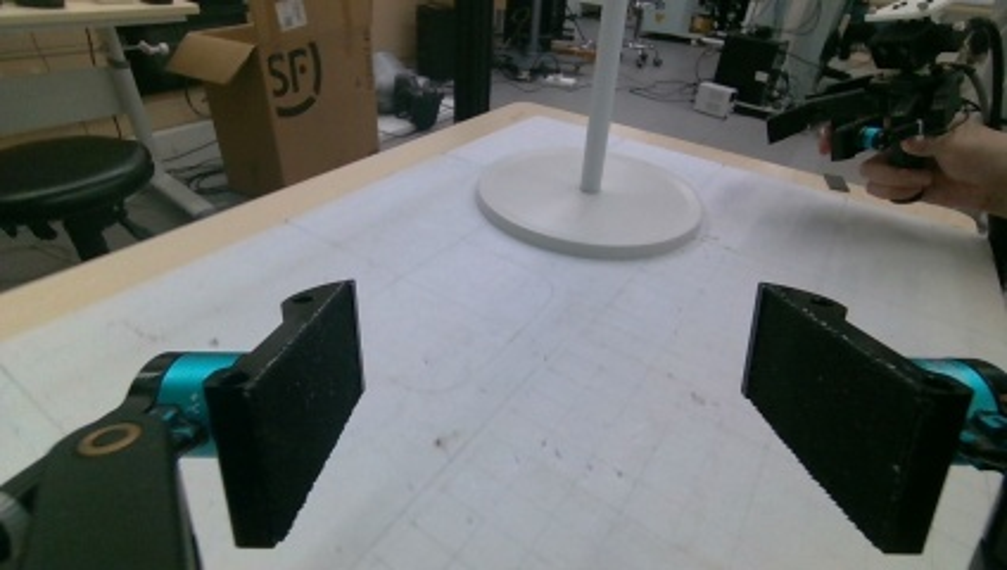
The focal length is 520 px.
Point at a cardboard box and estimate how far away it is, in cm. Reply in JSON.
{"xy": [281, 67], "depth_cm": 154.7}
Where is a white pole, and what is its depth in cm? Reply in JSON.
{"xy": [602, 112], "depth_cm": 43.6}
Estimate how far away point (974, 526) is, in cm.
23.7
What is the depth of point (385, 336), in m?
0.317
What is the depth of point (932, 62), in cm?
39.4
